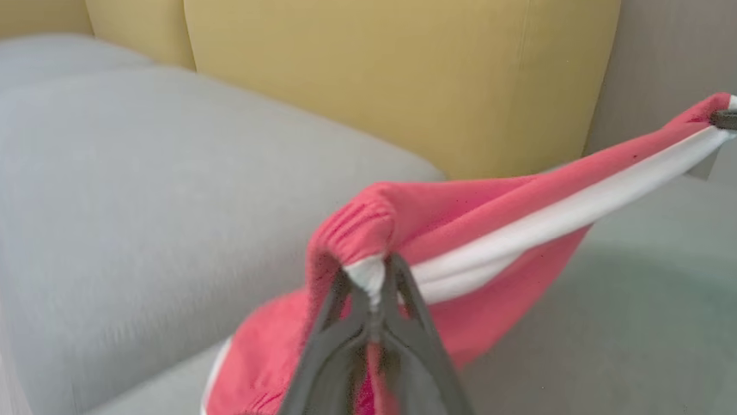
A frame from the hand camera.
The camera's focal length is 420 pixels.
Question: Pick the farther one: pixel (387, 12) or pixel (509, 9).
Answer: pixel (387, 12)

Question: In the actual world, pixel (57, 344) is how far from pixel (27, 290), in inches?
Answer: 3 in

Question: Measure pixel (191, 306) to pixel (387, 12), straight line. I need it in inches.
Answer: 22 in

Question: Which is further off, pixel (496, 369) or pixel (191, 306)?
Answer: pixel (191, 306)

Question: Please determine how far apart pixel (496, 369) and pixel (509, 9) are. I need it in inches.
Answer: 19 in

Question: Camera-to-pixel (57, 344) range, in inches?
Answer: 14 in

